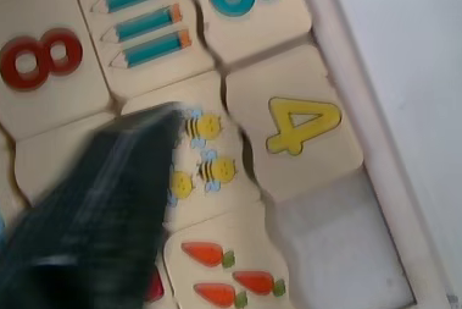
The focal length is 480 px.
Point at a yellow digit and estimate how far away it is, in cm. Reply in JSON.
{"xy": [326, 115], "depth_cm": 12.8}
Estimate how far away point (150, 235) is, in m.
0.083
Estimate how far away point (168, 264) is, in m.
0.120
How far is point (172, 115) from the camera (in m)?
0.100
